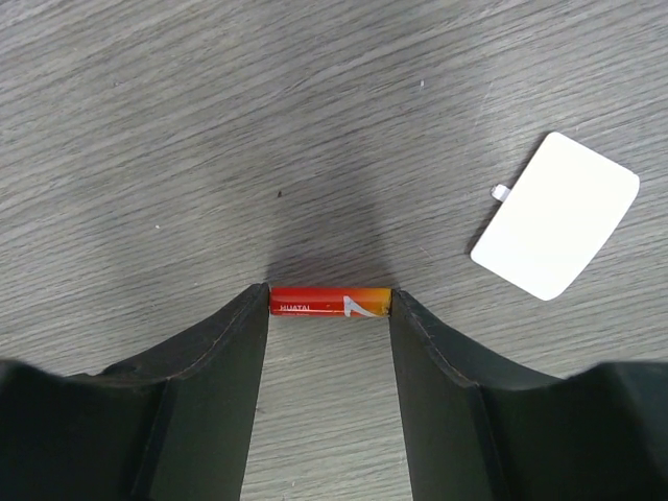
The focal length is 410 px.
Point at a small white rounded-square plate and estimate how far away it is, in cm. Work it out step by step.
Position in the image: (571, 197)
Edge pixels: (514, 284), (598, 154)
Apparent span = √((598 − 514)² + (284 − 154)²) = 155 px
True span ≈ 4.9 cm
Distance from the camera = focal length × true span / apparent span = 410 × 4.9 / 155 = 13.0 cm
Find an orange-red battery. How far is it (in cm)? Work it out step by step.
Position in the image: (288, 302)
Edge pixels: (270, 301), (389, 302)
Apparent span = √((389 − 270)² + (302 − 301)²) = 119 px
True span ≈ 4.2 cm
Distance from the camera = focal length × true span / apparent span = 410 × 4.2 / 119 = 14.5 cm
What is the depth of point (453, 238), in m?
0.143
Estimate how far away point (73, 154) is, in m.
0.147
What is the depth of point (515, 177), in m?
0.135
